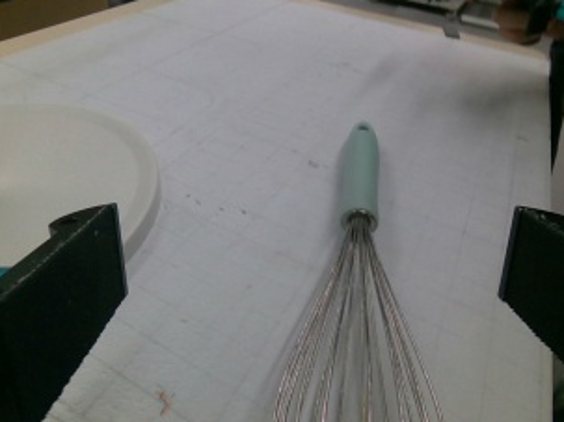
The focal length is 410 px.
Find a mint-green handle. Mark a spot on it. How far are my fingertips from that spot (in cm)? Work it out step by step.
Where the fingertips would meet: pixel (306, 225), depth ≈ 11.4 cm
Mint-green handle: pixel (360, 149), depth ≈ 28.1 cm
Forward = object depth - fingertip depth = 28.1 - 11.4 = 16.7 cm
Right of the fingertips ≈ 5.1 cm
Down from the fingertips ≈ -4.2 cm
Total distance = √(forward² + right² + down²) = √(16.7² + 5.1² + (-4.2)²) = 18.0 cm
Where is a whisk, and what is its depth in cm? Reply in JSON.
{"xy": [354, 376], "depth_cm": 18.0}
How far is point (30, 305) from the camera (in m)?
0.062
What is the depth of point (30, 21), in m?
1.714
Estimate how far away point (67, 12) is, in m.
1.806
